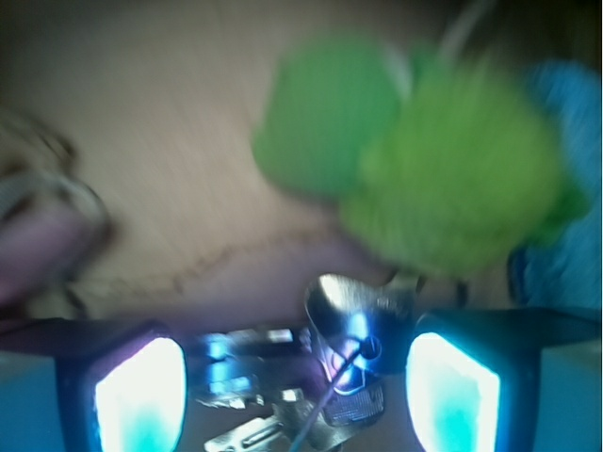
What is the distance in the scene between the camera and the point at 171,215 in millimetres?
85

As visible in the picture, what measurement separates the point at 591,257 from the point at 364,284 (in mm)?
60

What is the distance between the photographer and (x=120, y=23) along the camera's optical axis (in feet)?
0.263

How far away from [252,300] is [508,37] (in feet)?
0.356

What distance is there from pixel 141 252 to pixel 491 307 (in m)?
0.105

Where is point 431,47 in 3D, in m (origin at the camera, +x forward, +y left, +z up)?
(0.087, -0.042, 0.054)

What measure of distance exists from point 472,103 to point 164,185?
74 mm

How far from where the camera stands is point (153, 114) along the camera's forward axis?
83 mm

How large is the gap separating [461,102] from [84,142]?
0.297 ft

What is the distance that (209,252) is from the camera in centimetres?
8.6

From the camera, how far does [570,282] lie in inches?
2.92

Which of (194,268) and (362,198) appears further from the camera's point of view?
(194,268)

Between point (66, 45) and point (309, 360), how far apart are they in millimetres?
110

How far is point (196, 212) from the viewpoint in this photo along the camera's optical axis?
0.280 feet

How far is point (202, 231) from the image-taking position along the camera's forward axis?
8.6 centimetres

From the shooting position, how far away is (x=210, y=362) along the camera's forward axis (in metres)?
0.084

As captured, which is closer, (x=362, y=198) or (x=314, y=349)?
(x=362, y=198)

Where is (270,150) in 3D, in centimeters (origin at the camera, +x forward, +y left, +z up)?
(7.3, 0.4, 1.9)

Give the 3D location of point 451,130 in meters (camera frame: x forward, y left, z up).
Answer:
(0.052, -0.028, 0.017)

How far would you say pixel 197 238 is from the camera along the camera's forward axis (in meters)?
0.085
